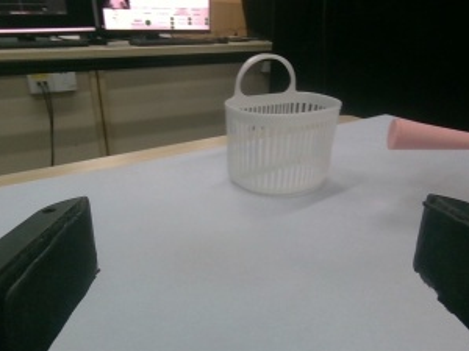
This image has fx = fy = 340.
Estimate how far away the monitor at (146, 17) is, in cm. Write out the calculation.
Real size ≈ 57.2 cm
Edge pixels: (100, 17), (208, 17)
Apparent size = 208 - 100 = 108 px
Depth = focal length · real size / apparent size = 340 · 57.2 / 108 = 180.1 cm
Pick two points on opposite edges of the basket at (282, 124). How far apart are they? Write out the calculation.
Real size ≈ 11.9 cm
Edge pixels: (226, 116), (332, 135)
Apparent size = √((332 - 226)² + (135 - 116)²) = 108 px
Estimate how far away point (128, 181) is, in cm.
40.2
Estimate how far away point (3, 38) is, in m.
1.47
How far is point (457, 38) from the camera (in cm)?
102.8
